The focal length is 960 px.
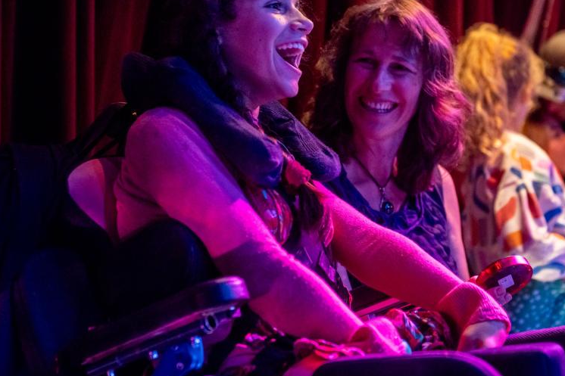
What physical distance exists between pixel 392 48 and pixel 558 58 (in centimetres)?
148

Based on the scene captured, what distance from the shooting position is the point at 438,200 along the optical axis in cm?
239

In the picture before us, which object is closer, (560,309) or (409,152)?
(409,152)

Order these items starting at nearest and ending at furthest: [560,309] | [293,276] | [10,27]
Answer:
[293,276] < [10,27] < [560,309]

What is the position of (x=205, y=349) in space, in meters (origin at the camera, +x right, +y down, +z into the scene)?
(-0.11, 0.24, 1.44)

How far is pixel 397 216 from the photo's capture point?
7.40ft

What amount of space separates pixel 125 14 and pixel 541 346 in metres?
1.46

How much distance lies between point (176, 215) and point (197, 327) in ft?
0.72

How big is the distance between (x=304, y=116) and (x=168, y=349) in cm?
128

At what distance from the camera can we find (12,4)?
7.00ft

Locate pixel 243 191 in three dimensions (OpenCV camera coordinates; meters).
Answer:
(-0.06, 0.00, 1.51)

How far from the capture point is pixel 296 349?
4.35ft

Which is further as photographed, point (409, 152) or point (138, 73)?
point (409, 152)

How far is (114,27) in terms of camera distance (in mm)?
2336

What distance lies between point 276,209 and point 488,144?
142 cm

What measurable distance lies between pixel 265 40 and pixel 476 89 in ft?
4.60

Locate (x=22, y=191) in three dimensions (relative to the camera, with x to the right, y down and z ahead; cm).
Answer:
(-39, 1, 145)

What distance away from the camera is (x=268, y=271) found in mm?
1359

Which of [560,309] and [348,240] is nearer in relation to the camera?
[348,240]

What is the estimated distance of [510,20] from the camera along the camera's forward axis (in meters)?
3.61

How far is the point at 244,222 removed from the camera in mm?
1369

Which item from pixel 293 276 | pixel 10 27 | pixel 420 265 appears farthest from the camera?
pixel 10 27

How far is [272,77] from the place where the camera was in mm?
1648
